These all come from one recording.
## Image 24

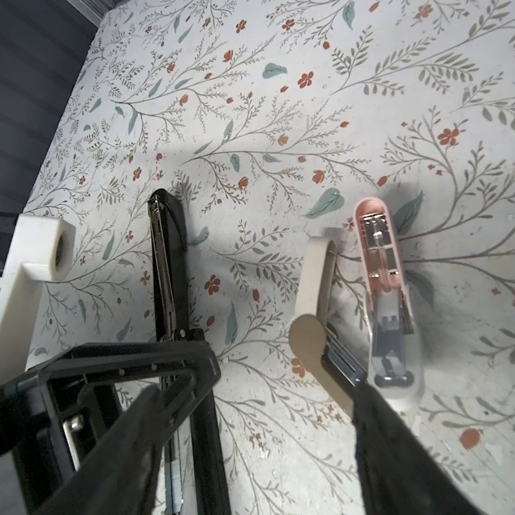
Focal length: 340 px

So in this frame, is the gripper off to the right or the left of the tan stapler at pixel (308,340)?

left

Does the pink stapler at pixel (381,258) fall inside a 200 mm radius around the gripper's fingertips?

yes

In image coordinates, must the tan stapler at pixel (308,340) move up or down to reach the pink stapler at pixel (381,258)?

up

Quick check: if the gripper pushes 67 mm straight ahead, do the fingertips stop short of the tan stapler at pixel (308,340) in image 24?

yes

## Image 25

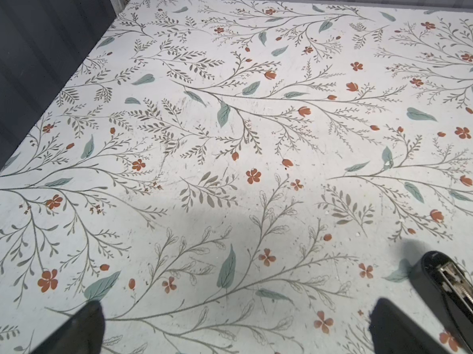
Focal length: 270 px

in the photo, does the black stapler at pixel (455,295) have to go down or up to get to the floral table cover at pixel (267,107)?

up

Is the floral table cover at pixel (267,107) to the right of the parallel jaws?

yes

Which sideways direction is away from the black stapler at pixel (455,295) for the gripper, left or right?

left

